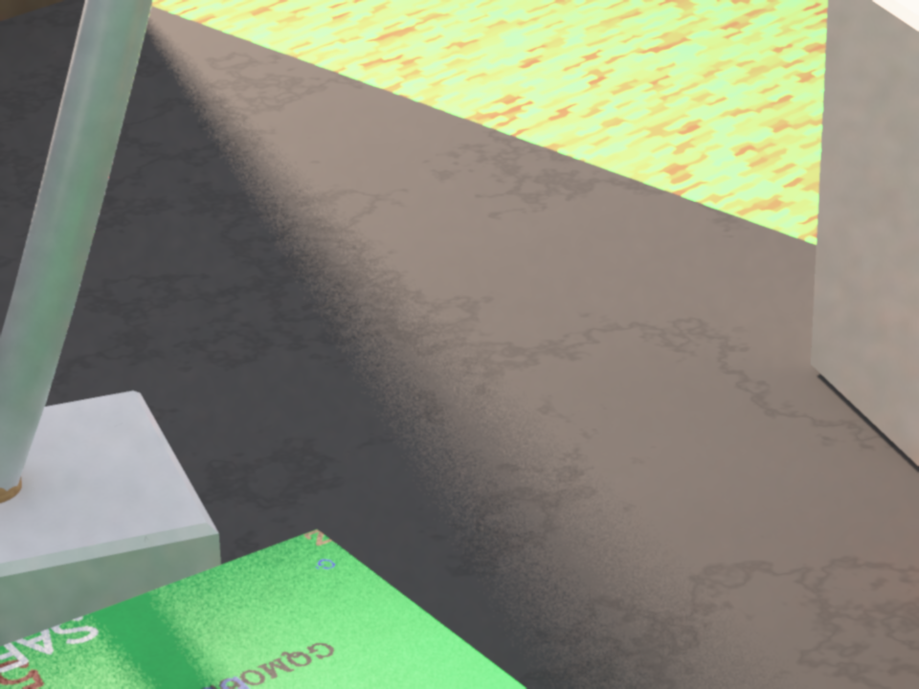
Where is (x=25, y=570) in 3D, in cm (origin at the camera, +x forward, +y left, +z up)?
(55.5, 8.9, -4.7)

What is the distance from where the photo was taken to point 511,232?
760 mm

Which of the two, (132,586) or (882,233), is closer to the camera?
(132,586)

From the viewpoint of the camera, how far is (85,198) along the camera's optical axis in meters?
0.542

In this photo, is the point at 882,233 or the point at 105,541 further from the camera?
the point at 882,233

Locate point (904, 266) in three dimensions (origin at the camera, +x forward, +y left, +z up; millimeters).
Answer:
(624, -103, 18)

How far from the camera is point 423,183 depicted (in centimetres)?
79.2

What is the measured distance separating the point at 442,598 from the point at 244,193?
22.8cm

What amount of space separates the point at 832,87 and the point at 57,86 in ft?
1.023

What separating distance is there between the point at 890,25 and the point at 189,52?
1.109 feet

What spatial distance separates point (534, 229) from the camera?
2.500 ft

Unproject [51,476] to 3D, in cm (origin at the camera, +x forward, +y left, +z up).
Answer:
(58.7, 8.9, -2.9)

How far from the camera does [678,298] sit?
28.39 inches

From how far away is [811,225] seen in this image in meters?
2.205

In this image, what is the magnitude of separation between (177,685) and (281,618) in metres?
0.028

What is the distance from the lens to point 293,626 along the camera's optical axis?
50.9 cm

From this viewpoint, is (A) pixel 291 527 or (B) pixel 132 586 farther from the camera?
(A) pixel 291 527

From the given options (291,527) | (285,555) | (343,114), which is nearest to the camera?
(285,555)

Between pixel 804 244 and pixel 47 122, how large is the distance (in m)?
0.244

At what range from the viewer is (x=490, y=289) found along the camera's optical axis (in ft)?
2.388

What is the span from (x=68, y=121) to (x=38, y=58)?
0.359 metres

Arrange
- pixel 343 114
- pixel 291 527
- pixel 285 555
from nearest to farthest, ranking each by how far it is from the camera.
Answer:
pixel 285 555
pixel 291 527
pixel 343 114

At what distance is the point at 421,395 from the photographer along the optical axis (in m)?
0.675
